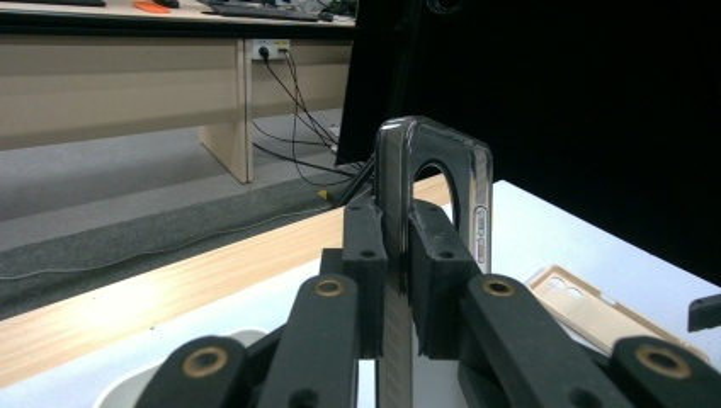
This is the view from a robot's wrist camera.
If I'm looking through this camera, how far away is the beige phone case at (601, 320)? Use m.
Somewhere near 0.404 metres.
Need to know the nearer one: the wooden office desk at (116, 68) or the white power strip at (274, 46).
That would be the wooden office desk.
